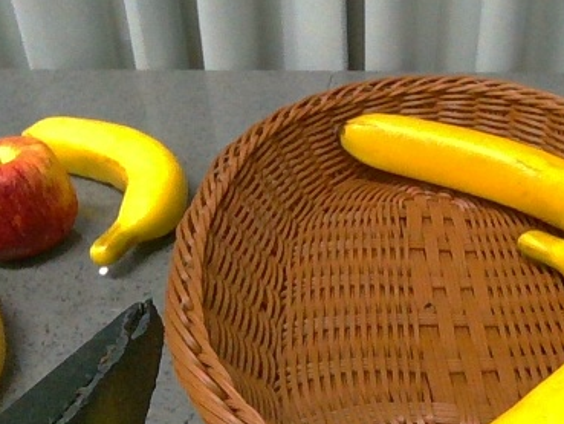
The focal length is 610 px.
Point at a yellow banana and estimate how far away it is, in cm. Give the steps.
Location: (508, 172)
Edge pixels: (476, 194), (497, 137)
Span in the image = √((497 − 476)² + (194 − 137)²) = 61 px
Actual span ≈ 3.9 cm
Distance from the camera = focal length × actual span / span in the image = 610 × 3.9 / 61 = 39.0 cm
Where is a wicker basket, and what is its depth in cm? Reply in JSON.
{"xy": [358, 313], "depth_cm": 31.5}
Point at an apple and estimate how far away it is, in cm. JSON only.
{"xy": [8, 190], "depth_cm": 34.6}
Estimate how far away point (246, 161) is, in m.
0.352
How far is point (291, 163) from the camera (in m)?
0.392
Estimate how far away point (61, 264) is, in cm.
37.0
